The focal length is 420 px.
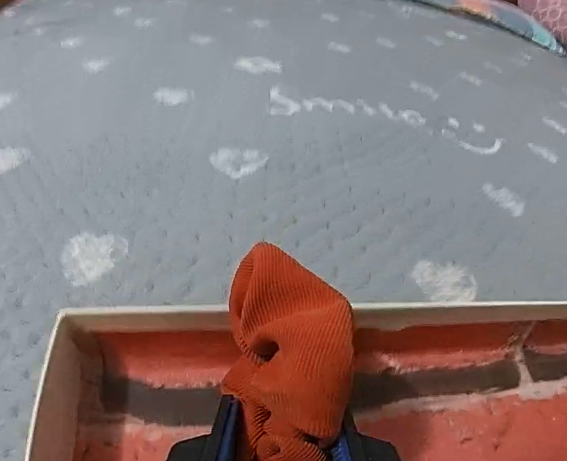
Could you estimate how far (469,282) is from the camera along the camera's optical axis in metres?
0.219

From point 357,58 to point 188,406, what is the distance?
1.626 ft

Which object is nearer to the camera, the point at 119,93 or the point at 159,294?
the point at 159,294

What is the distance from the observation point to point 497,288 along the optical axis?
0.721ft

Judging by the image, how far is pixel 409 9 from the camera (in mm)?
950

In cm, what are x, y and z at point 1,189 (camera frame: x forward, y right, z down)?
(25.3, -20.1, -3.8)

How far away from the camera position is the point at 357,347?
17.2cm

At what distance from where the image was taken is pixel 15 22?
0.692 m

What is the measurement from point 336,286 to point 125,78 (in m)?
0.348

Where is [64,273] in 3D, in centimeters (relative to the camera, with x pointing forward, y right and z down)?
(19.9, -11.6, 1.9)

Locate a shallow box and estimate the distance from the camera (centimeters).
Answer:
(49, 388), 11.9 centimeters

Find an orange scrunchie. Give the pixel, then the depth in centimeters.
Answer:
[293, 361], 10.2 centimeters

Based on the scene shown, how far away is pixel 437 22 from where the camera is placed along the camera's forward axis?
87.3 cm

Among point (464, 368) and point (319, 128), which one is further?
point (319, 128)

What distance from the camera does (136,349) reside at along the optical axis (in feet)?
0.510

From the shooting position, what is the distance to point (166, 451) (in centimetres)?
13.4

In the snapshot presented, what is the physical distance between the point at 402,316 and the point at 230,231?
0.109m

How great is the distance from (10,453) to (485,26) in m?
1.298

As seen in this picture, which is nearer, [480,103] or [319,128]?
[319,128]
